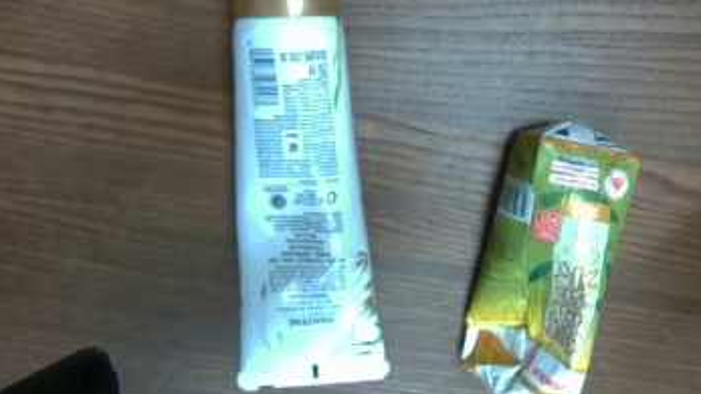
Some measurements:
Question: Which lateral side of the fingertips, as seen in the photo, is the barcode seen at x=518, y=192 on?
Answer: right

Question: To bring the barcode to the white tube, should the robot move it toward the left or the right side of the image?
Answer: left

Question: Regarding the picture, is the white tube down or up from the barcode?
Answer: down

